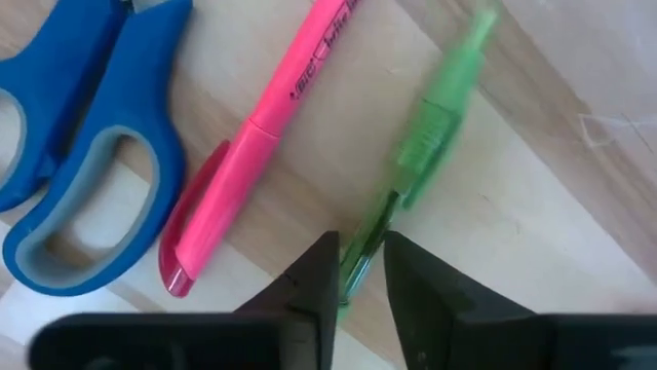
lateral and vertical end effector move to the blue scissors at (x=76, y=154): 8.3 cm to the left; 3.1 cm up.
the pink pen at (x=261, y=134) lateral side vs the fingertips: Left.
the blue scissors at (x=76, y=154) depth estimate: 9.4 cm.
planar gripper move to the green pen at (x=426, y=154): 1.8 cm to the right; 3.0 cm up.
the pink pen at (x=261, y=134) height off gripper centerline, wrist view: 3.7 cm up.
